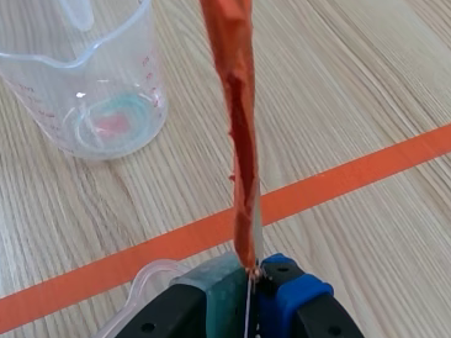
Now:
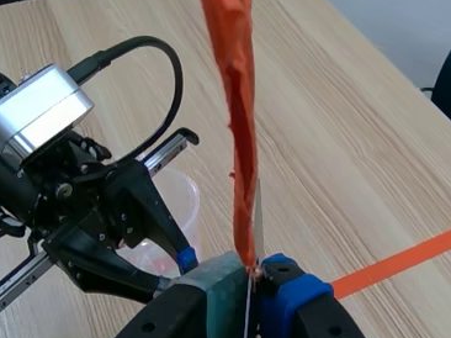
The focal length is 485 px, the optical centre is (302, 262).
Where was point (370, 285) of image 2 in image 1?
[430, 159]
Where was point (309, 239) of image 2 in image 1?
[335, 94]
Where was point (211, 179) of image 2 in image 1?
[189, 13]
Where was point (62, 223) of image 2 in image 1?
out of view
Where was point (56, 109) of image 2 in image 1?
out of view
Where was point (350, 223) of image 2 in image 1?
[397, 74]
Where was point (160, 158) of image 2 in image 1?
out of view
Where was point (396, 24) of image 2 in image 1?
out of view
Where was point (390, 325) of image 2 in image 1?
out of view
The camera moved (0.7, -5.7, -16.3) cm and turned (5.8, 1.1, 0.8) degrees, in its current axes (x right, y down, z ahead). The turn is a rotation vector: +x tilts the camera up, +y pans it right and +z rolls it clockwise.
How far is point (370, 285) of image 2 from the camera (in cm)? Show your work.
Same point in image 1: (430, 159)
Lens distortion: small
With the camera's turn undone = (430, 159) rotated by (-5.8, -1.1, -0.8) degrees = (417, 208)
Parallax in y = 208 - 285 = -77 px
Pixels from centre = 208 - 262 = -54 px
Depth = (focal length * move down - pixels from centre * move ahead) / parallax = (485 * (-5.7) - (-54) * (-16.3)) / (-77) = (-2764.5 - 880.2) / (-77) = -3644.7 / (-77) = 47.3 cm
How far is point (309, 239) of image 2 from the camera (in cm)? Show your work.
Same point in image 1: (335, 94)
Lens distortion: small
With the camera's turn undone = (335, 94) rotated by (-5.8, -1.1, -0.8) degrees = (323, 147)
Parallax in y = 147 - 239 = -92 px
Pixels from centre = 147 - 262 = -115 px
Depth = (focal length * move down - pixels from centre * move ahead) / parallax = (485 * (-5.7) - (-115) * (-16.3)) / (-92) = (-2764.5 - 1874.5) / (-92) = -4639 / (-92) = 50.4 cm
